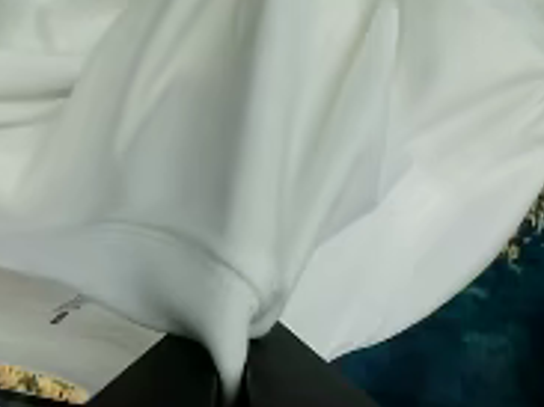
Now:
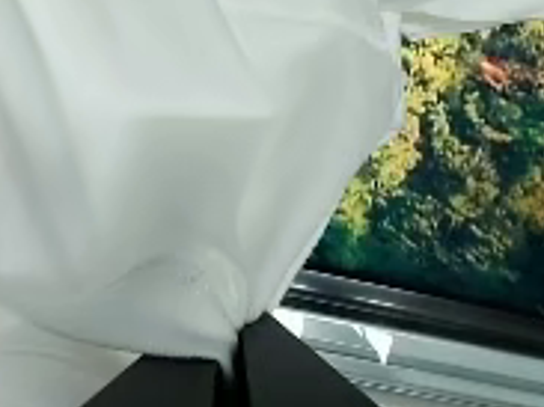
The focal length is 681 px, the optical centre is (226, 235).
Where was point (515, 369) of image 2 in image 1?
out of view
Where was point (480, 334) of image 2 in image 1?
out of view
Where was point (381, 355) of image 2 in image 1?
out of view
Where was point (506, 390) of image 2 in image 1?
out of view
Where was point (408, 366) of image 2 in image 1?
out of view
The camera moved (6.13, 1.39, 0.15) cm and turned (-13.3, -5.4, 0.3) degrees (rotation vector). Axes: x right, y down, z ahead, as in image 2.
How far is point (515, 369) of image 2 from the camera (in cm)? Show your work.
Same point in image 1: out of view, so can't triangulate
Depth by eye ≈ 38.8 cm
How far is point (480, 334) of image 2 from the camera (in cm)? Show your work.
Same point in image 1: out of view, so can't triangulate
Depth by eye ≈ 38.9 cm
